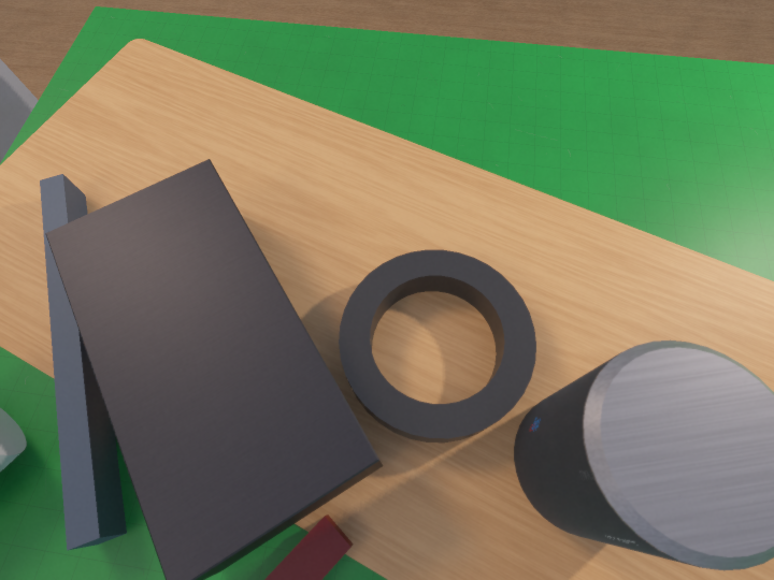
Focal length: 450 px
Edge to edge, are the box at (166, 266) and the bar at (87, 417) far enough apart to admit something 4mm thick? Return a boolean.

True

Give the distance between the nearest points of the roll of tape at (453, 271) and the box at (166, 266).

Approximately 6mm.

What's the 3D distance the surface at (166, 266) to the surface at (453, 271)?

Approximately 160mm.

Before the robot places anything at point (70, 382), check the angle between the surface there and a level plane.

Approximately 0 degrees.

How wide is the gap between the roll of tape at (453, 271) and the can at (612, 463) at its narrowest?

Approximately 9mm.

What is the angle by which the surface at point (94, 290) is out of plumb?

Approximately 90 degrees.

